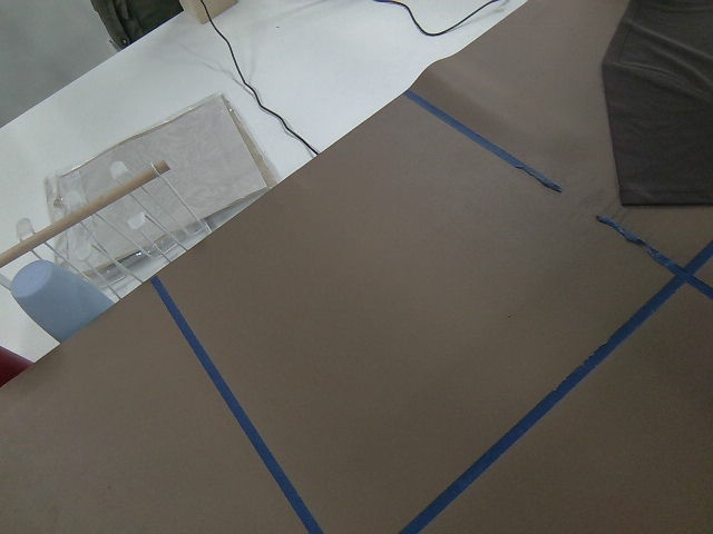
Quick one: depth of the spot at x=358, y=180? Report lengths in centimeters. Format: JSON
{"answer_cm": 62.6}
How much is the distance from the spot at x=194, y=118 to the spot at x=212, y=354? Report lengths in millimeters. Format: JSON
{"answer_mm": 521}
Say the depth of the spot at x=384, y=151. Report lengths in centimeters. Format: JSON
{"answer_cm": 64.1}
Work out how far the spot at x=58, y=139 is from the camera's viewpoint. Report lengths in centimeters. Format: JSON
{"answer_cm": 97.8}
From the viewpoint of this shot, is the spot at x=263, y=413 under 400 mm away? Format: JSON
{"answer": false}
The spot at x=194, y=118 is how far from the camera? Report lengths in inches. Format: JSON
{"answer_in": 35.6}
